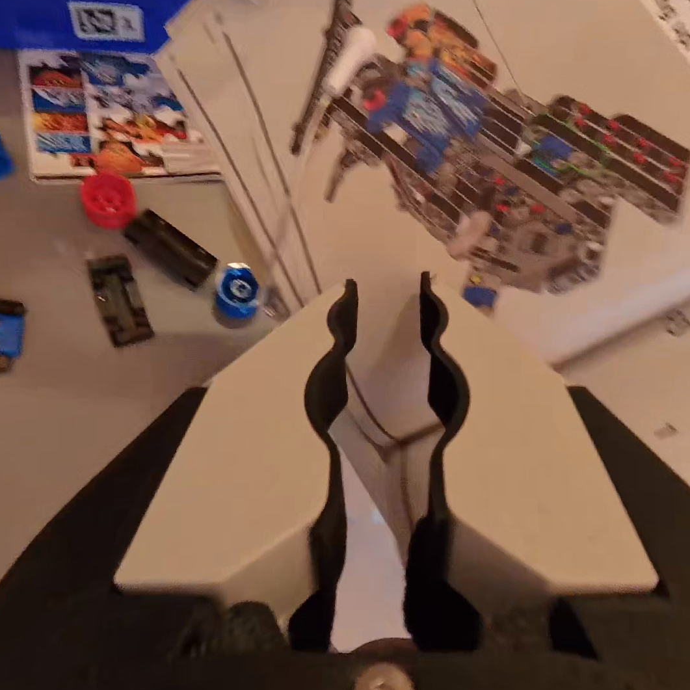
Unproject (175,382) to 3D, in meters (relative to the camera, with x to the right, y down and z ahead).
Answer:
(-0.104, 0.023, 0.343)

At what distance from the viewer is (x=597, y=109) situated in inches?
5.39

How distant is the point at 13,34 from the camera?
1.161 ft

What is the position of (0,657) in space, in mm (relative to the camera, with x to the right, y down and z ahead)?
(-36, 33, 60)

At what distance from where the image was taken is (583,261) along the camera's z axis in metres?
0.139

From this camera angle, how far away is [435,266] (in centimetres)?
15.8

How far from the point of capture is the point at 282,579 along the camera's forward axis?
6.9cm

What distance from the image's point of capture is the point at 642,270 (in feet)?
0.435

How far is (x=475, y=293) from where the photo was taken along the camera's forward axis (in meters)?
0.152

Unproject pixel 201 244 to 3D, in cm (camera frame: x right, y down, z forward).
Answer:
(-9.6, -7.1, 37.2)

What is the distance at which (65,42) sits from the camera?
0.371 meters

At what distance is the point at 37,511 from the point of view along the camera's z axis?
303 mm
